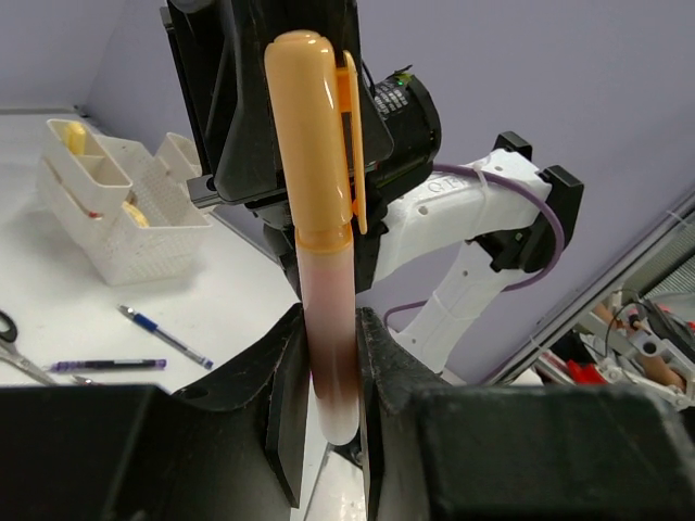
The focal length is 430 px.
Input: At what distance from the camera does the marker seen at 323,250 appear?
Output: About 95 mm
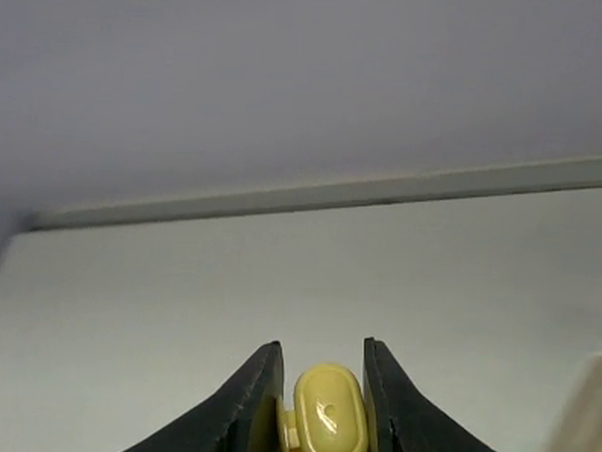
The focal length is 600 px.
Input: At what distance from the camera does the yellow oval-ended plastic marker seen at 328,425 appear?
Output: About 107 mm
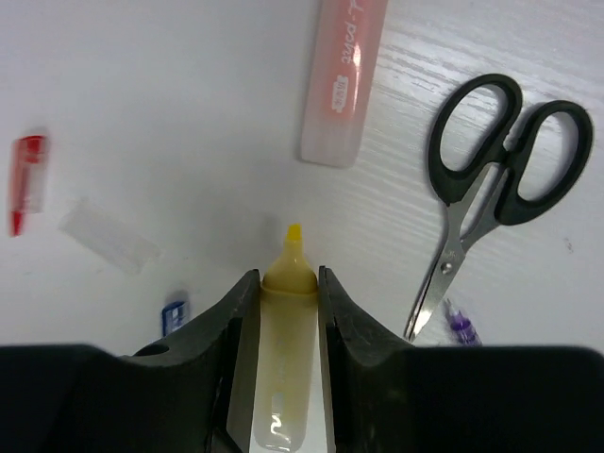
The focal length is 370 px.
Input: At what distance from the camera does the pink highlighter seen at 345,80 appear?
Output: About 140 mm
